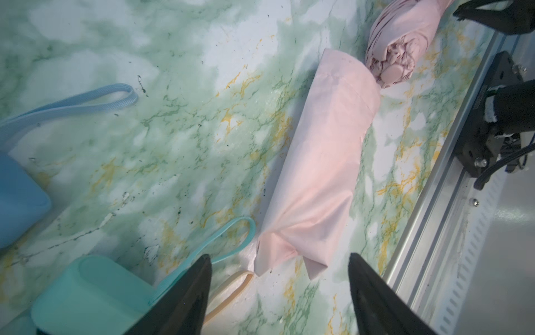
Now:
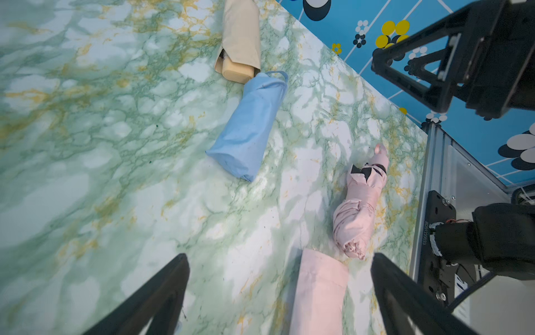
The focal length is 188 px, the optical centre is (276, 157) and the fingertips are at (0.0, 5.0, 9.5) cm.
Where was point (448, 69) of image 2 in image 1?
out of view
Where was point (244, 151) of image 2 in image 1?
out of view
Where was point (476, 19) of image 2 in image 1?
out of view
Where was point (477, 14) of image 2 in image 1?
out of view
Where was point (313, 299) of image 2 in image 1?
[331, 103]
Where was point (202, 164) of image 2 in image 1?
out of view
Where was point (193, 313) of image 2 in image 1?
[157, 90]
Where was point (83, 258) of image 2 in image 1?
out of view
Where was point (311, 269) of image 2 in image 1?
[333, 71]
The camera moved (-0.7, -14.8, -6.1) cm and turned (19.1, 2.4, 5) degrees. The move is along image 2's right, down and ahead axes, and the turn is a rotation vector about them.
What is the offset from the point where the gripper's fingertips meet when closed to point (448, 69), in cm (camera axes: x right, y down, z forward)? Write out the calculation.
Same point in image 1: out of view, so can't triangulate
Depth by eye ≈ 13.4 cm
Right of the camera ≈ 12.3 cm
Down from the camera ≈ -5.9 cm
From the fingertips = (right, down, depth) − fingertips = (12.3, -5.9, 13.4) − (0.0, 5.0, 9.5) = (12.3, -10.9, 3.9) cm
Between the fingers? no
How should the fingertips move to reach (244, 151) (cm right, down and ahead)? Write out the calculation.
Same point in image 1: out of view, so can't triangulate
Depth by eye ≈ 24.4 cm
Right of the camera = (x − centre x) × depth ÷ focal length = (244 − 276) × 24.4 ÷ 188 = -4.2 cm
Down from the camera = (y − centre y) × depth ÷ focal length = (151 − 157) × 24.4 ÷ 188 = -0.8 cm
From the fingertips = (right, down, depth) − fingertips = (-4.2, -0.8, 24.4) − (0.0, 5.0, 9.5) = (-4.2, -5.8, 14.9) cm
Between the fingers? no
